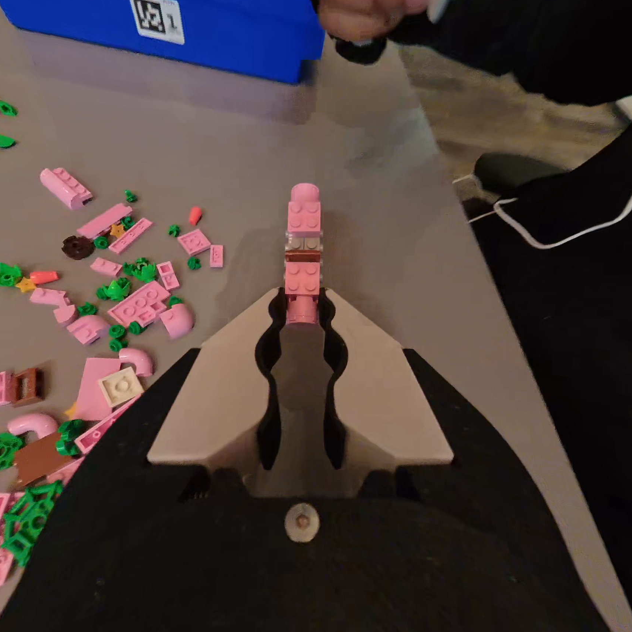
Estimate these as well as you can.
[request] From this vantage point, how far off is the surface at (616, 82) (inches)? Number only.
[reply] 10.0
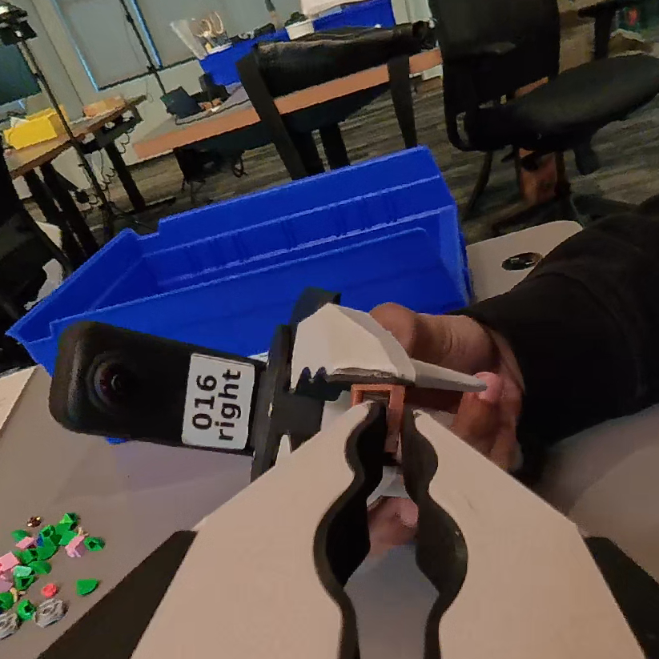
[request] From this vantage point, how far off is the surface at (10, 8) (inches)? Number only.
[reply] 147.1
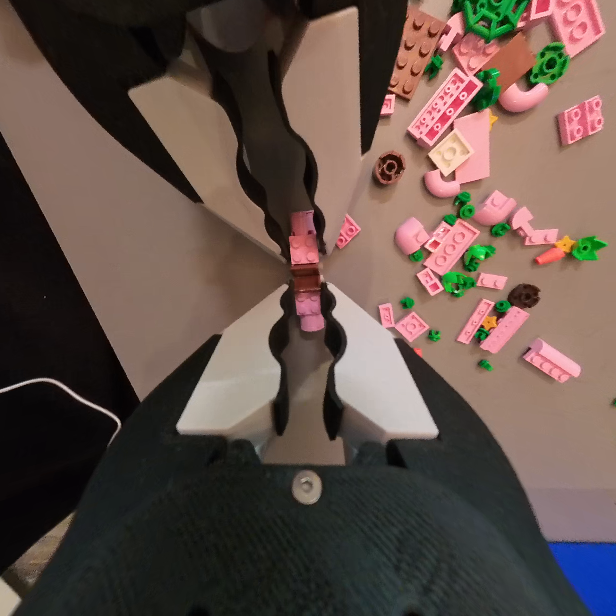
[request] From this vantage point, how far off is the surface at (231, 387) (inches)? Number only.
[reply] 2.9
